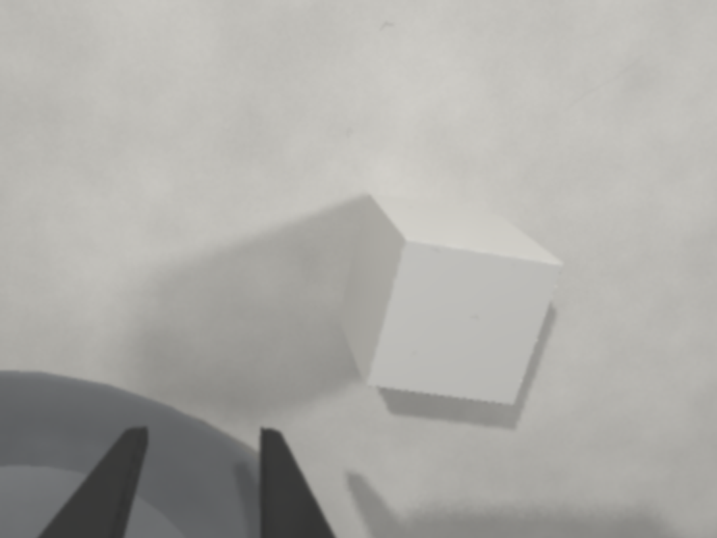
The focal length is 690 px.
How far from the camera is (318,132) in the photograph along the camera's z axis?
19.9 centimetres

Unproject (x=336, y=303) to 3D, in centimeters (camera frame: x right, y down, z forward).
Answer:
(-0.8, 1.1, 22.0)

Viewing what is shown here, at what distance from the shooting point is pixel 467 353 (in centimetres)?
18.6

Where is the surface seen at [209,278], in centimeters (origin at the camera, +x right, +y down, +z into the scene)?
(-4.6, 0.3, 20.9)

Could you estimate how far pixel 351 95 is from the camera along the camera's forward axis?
197 mm

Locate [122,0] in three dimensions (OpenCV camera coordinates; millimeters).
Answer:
(-63, -72, 175)

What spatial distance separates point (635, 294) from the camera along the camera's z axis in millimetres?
240

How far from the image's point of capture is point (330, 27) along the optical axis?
0.189 metres

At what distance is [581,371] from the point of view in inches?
9.75

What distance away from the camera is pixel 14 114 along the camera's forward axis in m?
0.179

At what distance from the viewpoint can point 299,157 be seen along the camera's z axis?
0.200 metres

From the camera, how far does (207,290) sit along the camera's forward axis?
210 mm
